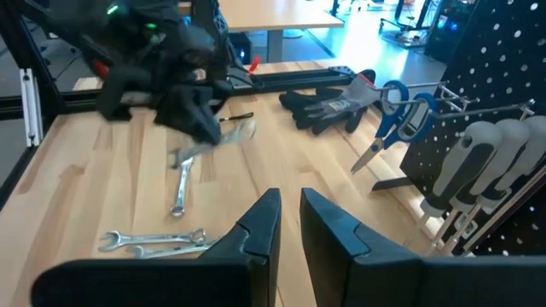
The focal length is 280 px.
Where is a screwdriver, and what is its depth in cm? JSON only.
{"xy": [467, 158], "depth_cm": 22.4}
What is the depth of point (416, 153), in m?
0.439
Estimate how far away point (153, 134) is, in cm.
56.1
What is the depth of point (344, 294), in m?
0.061
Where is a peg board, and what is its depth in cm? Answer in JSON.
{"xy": [493, 73], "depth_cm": 30.7}
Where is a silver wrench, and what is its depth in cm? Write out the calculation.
Pixel: (120, 240)
Edge pixels: (109, 241), (205, 233)
Size in the image = sqrt((205 - 109)^2 + (241 - 233)^2) = 96 px
True size ≈ 12.7 cm
Distance from the camera = focal length * true size / size in the image = 280 * 12.7 / 96 = 37.0 cm
